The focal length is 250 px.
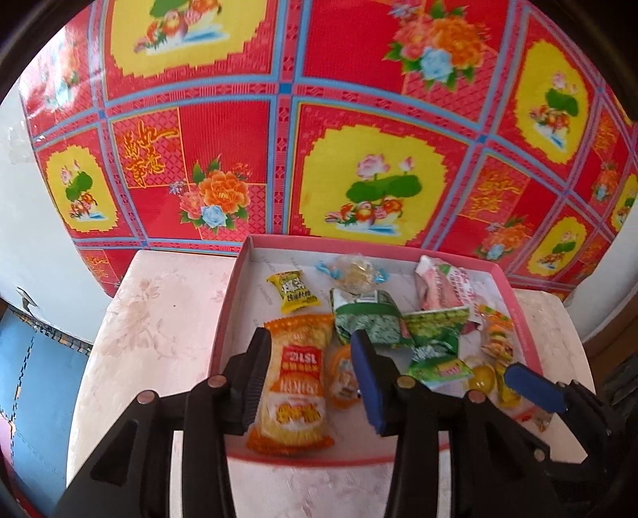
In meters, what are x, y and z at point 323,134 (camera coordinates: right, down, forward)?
(0.010, -0.092, 0.145)

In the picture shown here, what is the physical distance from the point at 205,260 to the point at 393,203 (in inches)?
7.10

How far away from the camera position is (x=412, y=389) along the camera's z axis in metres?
0.071

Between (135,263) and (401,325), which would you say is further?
(135,263)

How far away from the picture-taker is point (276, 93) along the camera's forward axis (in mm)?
122

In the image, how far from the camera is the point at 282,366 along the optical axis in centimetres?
14.4

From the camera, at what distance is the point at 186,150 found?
0.485ft

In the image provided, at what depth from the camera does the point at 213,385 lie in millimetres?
73

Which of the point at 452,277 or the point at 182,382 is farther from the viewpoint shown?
the point at 452,277

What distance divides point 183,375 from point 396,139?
22.7 cm

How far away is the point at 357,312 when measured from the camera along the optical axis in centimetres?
16.9

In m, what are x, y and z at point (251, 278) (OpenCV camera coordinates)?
(-0.051, 0.006, 0.212)

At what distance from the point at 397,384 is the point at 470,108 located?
7.15 inches

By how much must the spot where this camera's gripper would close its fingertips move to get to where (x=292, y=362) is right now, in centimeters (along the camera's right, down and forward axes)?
(-1.0, 2.3, 1.6)

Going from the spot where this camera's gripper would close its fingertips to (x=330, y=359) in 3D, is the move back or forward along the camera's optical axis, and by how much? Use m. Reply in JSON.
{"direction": "forward", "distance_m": 0.029}

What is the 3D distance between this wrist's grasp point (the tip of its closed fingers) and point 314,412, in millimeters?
49

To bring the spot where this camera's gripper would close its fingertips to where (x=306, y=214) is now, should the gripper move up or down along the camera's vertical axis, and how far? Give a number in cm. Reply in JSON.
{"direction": "up", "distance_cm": 8.2}

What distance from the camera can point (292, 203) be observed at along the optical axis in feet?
0.622

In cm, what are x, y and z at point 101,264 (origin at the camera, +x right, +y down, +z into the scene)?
(-27.5, -0.9, 23.8)

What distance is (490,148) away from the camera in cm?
13.5

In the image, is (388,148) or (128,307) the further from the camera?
(128,307)

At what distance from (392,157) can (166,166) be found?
17.2 cm

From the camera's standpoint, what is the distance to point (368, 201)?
7.33 inches

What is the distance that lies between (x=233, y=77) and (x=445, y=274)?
0.759 ft

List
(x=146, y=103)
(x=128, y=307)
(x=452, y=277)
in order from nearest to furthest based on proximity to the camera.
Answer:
(x=146, y=103) < (x=128, y=307) < (x=452, y=277)

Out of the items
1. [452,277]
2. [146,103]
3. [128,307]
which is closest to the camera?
[146,103]

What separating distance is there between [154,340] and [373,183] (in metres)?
0.212
